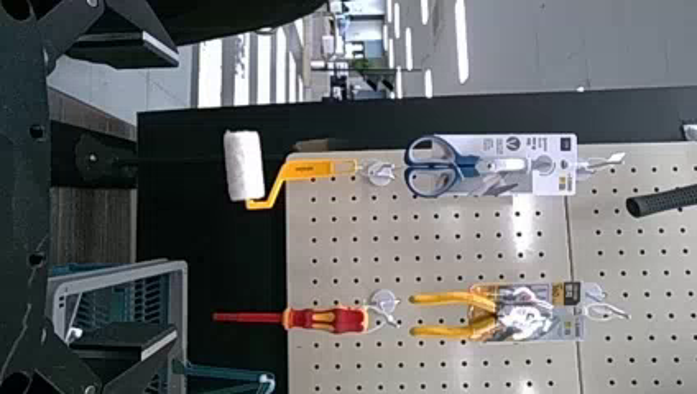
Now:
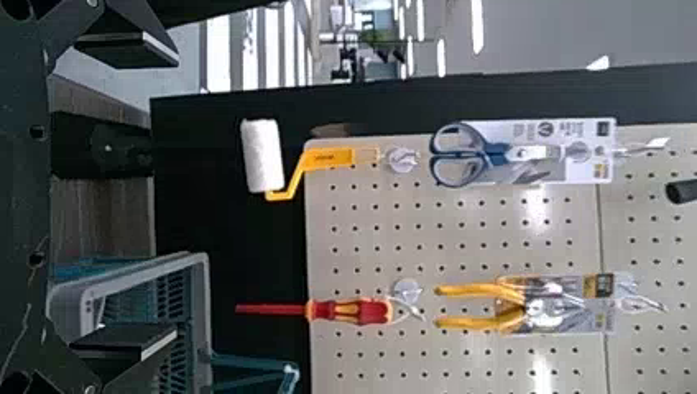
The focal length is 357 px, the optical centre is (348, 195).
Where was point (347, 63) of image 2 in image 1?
[338, 90]
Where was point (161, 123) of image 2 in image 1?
[147, 135]
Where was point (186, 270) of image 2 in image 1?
[164, 275]
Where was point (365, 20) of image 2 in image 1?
[356, 50]
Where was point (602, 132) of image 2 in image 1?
[565, 147]
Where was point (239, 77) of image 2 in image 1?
[230, 100]
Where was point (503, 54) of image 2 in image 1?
[488, 82]
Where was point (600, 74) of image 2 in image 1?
[563, 96]
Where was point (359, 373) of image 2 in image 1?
[336, 385]
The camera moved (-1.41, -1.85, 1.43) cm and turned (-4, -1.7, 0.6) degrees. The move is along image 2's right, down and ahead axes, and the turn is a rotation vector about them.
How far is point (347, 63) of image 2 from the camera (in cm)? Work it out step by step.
Match in image 1: (338, 90)
Lens distortion: small
Without the rotation = (338, 90) rotated by (4, 1.7, -0.6) degrees = (347, 62)
Disparity in y = 62 - 63 = -1 px, too small to triangulate
Estimated depth ≈ 379.4 cm
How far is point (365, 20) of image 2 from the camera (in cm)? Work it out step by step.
Match in image 1: (356, 50)
Lens distortion: small
Without the rotation = (356, 50) rotated by (4, 1.7, -0.6) degrees = (365, 20)
Disparity in x = 365 - 365 = 0 px, too small to triangulate
Estimated depth ≈ 377.0 cm
